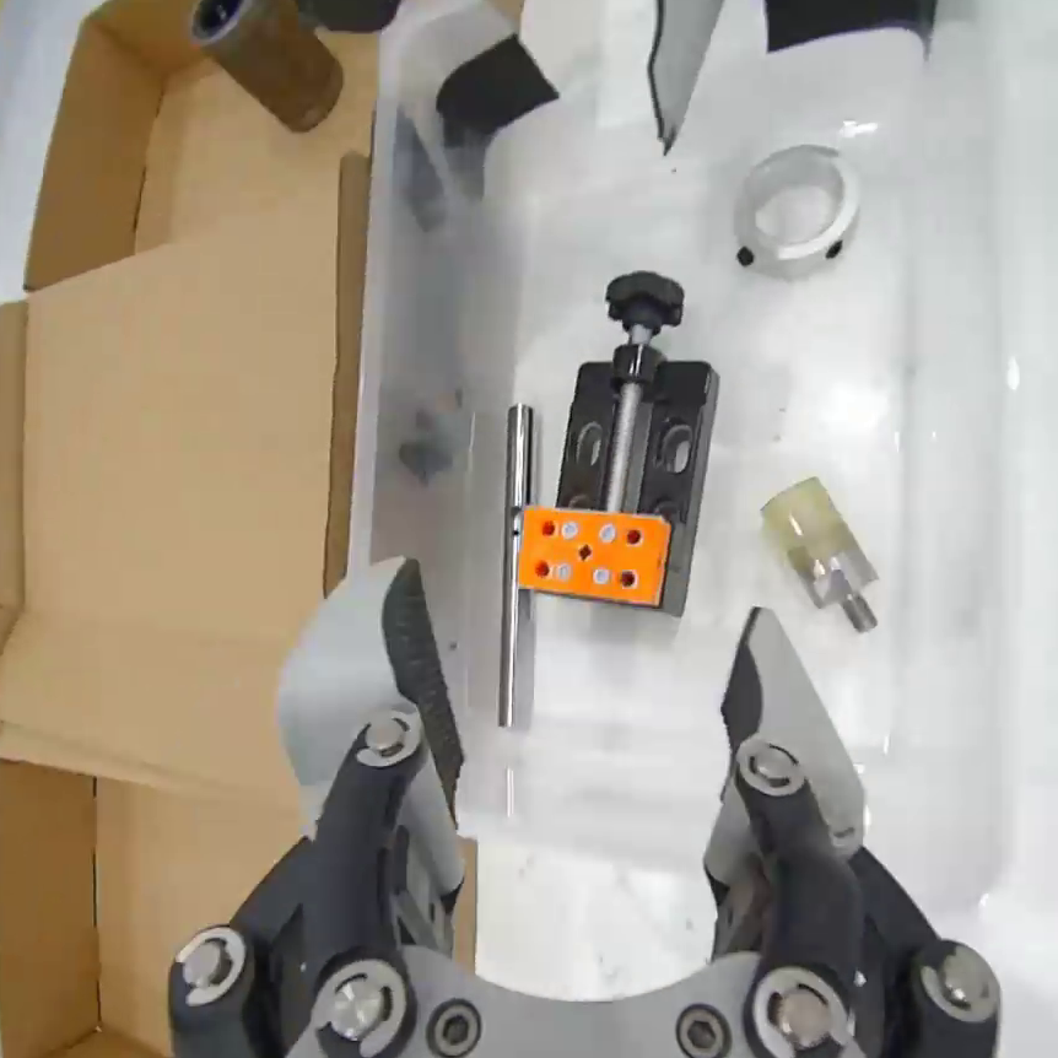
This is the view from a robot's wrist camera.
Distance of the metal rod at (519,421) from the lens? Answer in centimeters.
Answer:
27.6 centimeters
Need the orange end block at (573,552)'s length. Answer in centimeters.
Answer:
5.6 centimeters
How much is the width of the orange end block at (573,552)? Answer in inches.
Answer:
1.3 inches
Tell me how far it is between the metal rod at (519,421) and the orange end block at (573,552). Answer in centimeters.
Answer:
8.9 centimeters
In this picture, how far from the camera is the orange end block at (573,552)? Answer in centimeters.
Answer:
22.3 centimeters
